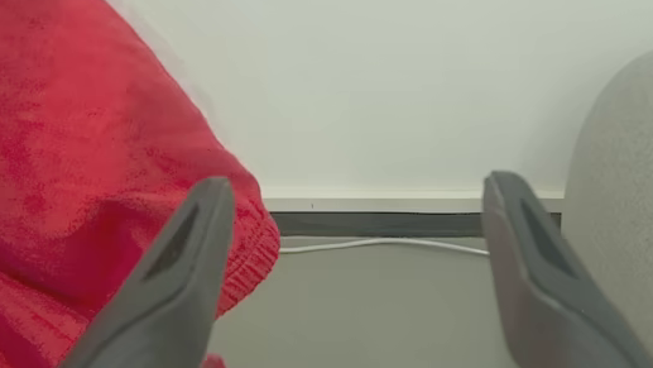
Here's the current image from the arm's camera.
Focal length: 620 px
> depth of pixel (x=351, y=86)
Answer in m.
0.732 meters
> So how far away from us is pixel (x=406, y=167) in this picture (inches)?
31.3 inches
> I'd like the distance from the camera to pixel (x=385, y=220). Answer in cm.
84.4 centimeters
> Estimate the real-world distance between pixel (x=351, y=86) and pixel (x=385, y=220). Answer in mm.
205 millimeters
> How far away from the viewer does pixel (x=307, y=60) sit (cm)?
71.9 centimeters
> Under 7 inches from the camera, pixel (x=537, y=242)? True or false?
True
